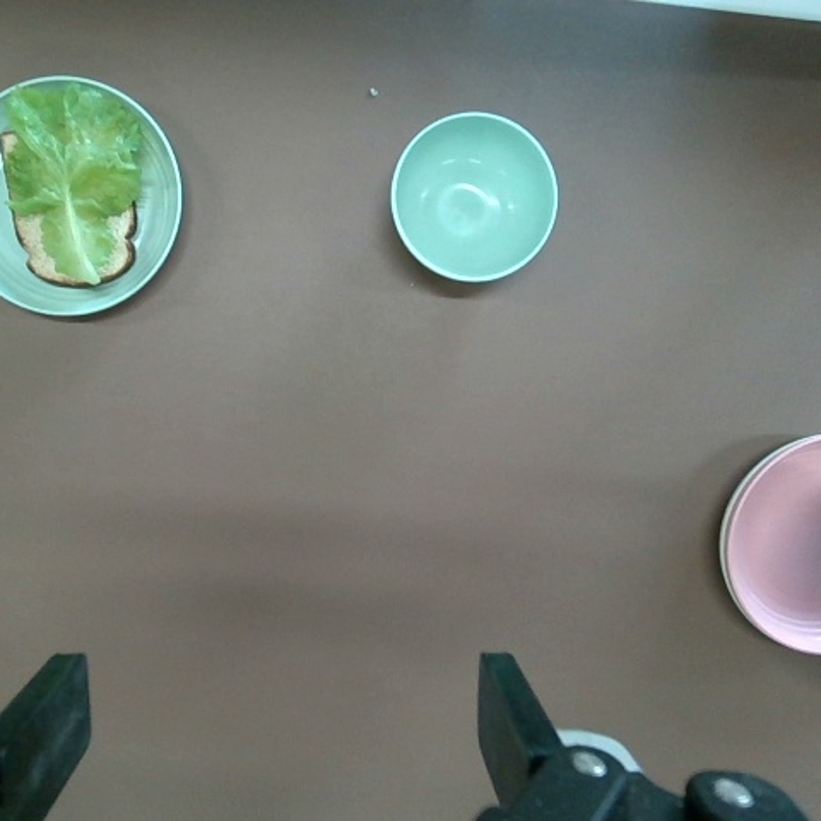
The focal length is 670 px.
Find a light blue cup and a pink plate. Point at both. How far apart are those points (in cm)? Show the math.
Light blue cup: at (476, 180), depth ≈ 56.2 cm
Pink plate: at (794, 529), depth ≈ 58.6 cm
Difference across the image ≈ 41.8 cm
Depth difference = 58.6 − 56.2 = 2.4 cm
Distance = √(difference across the image² + depth difference²) = √(41.8² + 2.4²) = 41.9 cm
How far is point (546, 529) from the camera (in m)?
0.596
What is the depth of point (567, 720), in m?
0.606
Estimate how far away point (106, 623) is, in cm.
60.0
